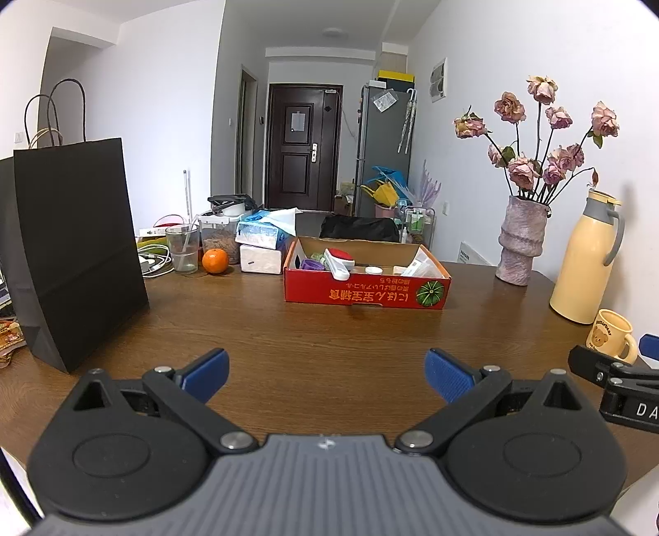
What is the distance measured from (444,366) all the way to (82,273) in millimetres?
506

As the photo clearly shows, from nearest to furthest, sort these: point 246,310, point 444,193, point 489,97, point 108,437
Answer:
point 108,437, point 246,310, point 489,97, point 444,193

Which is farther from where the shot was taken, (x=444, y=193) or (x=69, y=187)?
(x=444, y=193)

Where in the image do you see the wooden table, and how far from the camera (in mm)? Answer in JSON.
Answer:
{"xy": [329, 329], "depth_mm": 533}

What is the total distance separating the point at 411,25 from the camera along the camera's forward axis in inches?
97.91

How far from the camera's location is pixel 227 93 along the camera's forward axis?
2.810 m

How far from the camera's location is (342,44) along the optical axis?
363.7cm

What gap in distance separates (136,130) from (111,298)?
3.057 m

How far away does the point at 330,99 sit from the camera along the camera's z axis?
4.420 metres

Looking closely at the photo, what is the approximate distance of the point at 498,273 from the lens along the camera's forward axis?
81.4cm

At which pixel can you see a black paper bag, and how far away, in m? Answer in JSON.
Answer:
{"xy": [78, 252], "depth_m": 0.359}

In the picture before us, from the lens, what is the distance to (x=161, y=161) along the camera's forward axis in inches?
104.84

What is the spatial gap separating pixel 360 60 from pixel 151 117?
128.79 inches

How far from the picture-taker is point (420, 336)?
0.522 m

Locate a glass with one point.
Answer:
(182, 249)

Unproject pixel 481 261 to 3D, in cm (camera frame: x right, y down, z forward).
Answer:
(82.2, -7.4, 150.8)

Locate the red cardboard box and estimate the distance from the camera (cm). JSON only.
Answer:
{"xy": [365, 290], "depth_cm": 60.0}

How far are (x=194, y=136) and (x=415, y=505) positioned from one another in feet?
10.493

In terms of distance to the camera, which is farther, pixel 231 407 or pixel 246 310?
pixel 246 310

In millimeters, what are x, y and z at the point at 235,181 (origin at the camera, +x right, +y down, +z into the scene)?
(-1151, -1161, 3605)

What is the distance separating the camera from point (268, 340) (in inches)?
19.16
